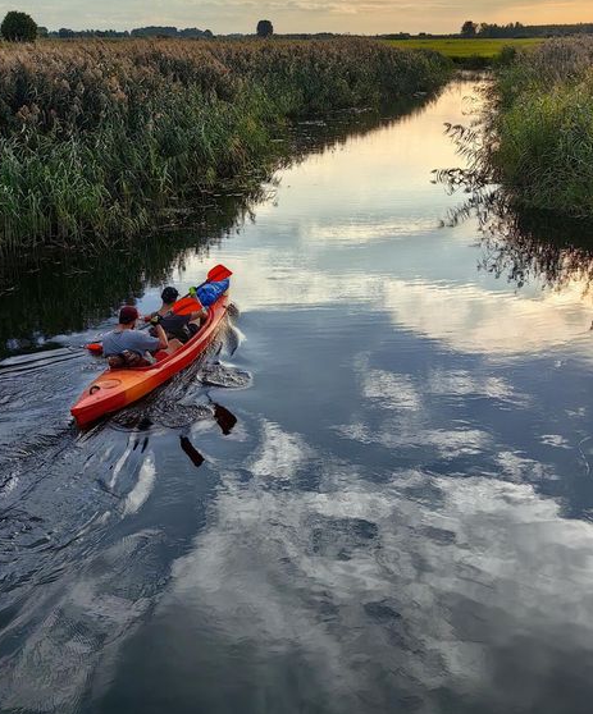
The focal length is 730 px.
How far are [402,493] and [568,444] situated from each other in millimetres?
1921

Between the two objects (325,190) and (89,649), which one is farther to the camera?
(325,190)

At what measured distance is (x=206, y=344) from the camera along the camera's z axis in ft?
30.1

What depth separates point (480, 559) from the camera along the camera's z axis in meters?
5.40

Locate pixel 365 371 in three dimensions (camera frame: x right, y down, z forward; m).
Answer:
(0.82, 0.18, 8.69)

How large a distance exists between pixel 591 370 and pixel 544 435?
77.5 inches

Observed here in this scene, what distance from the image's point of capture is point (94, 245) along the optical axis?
13.5 meters

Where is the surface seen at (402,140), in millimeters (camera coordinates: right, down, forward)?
(3781, -7711, 26602)

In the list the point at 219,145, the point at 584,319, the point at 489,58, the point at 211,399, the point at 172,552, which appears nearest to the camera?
the point at 172,552

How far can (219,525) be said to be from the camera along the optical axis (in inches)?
229

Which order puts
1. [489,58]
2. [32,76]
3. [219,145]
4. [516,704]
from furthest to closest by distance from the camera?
[489,58], [219,145], [32,76], [516,704]

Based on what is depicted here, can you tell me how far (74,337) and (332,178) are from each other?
12145mm

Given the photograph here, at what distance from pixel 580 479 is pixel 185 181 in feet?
42.7

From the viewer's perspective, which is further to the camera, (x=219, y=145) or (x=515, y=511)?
(x=219, y=145)

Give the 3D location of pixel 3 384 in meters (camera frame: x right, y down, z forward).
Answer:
(-3.25, 0.31, 8.02)

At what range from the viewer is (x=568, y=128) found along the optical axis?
1613cm

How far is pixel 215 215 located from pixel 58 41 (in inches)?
583

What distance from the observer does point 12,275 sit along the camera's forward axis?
1186 centimetres

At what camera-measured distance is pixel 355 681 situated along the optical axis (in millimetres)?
4349

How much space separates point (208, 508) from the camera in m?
6.05

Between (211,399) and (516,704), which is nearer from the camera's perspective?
(516,704)

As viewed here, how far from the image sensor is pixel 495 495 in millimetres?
6214

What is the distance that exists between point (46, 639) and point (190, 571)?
1109 mm
